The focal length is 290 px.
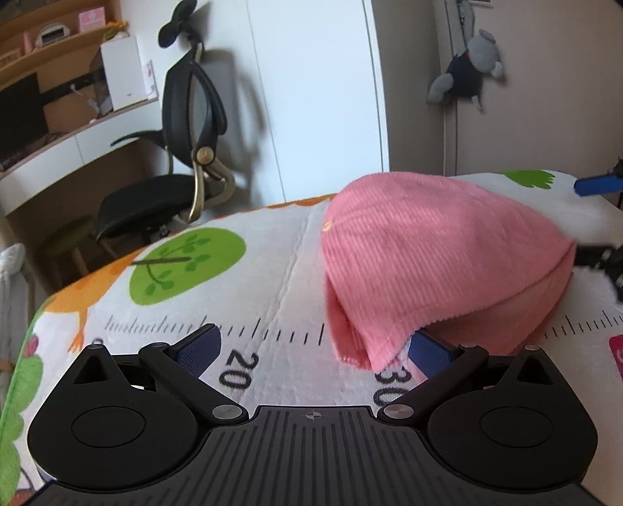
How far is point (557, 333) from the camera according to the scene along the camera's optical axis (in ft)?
0.51

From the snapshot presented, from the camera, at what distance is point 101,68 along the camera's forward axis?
1.05m

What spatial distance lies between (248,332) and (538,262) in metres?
0.23

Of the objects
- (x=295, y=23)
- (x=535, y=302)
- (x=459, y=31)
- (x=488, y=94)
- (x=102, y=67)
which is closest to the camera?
(x=535, y=302)

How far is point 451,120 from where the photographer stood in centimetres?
97.6

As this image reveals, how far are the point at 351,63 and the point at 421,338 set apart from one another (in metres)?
0.69

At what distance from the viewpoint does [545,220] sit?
222mm

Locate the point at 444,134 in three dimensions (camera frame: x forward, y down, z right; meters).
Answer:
(1.030, -0.499, 0.526)

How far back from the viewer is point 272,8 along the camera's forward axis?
594mm

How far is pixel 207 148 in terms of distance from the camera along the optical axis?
2.504 ft

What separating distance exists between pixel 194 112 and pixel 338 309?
82.9 centimetres

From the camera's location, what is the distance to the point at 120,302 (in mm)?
287

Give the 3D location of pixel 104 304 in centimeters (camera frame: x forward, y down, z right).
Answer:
(29.0, 5.8, -25.8)

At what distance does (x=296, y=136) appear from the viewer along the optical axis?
82.6cm

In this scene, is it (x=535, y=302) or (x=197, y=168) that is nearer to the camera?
(x=535, y=302)

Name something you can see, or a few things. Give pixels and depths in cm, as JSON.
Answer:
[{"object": "printed mat", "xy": [249, 280], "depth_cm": 26.4}]

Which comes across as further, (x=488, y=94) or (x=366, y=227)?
(x=488, y=94)

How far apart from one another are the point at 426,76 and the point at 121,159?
5.318 feet
